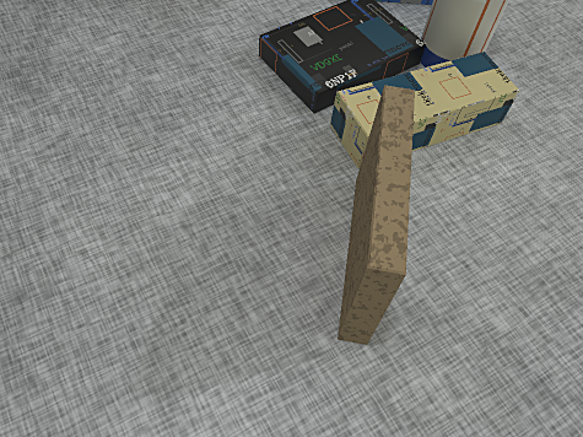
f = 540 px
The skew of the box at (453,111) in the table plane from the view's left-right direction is 24°.
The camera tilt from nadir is 34°.
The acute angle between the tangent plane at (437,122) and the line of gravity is 1°.
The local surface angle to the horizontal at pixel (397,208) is 0°.
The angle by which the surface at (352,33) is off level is 0°.
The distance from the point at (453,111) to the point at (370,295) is 6 inches.
